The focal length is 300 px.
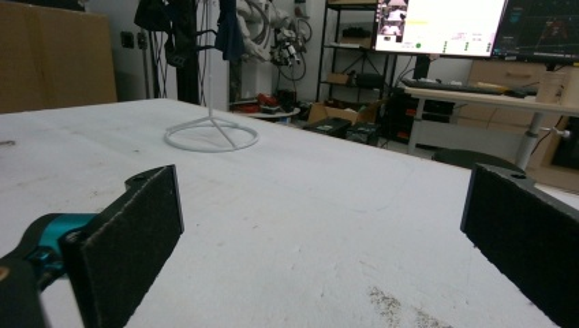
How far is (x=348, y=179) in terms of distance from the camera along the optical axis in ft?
1.100

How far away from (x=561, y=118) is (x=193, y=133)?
2305mm

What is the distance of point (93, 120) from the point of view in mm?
491

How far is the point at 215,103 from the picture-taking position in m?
2.754

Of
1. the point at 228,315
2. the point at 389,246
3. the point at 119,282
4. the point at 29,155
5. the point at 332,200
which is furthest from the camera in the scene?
the point at 29,155

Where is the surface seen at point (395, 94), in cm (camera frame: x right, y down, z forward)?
(93.6, -60.6, 262.7)

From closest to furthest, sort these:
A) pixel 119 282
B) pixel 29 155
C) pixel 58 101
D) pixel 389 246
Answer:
pixel 119 282 → pixel 389 246 → pixel 29 155 → pixel 58 101

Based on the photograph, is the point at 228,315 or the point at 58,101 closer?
the point at 228,315

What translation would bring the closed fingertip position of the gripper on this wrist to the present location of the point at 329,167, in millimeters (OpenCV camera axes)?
(41, -2, 255)

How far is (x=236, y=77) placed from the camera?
3181mm

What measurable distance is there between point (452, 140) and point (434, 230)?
1.692 m

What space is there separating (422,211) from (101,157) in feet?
1.163

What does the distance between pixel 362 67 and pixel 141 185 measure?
3399 mm

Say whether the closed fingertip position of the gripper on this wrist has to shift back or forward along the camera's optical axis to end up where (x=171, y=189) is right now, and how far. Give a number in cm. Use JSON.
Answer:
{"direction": "back", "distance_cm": 2.5}

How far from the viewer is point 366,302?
171 millimetres

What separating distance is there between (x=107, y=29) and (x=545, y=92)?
234.1 centimetres

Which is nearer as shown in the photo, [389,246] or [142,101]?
[389,246]

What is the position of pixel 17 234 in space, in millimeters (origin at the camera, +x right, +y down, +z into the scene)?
(-191, 50, 207)

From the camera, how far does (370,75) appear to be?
294.5 centimetres

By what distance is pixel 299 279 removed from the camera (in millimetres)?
185

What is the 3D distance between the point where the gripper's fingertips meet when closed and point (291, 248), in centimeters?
11.5

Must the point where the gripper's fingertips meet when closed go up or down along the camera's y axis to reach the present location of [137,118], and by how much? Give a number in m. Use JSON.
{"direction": "up", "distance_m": 0.086}

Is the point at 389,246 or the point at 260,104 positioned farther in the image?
the point at 260,104

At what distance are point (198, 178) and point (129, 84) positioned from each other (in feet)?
7.760

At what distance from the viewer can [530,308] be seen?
17.6 centimetres

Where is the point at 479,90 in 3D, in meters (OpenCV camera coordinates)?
(0.886, -0.337, 1.373)

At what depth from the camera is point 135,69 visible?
2201mm
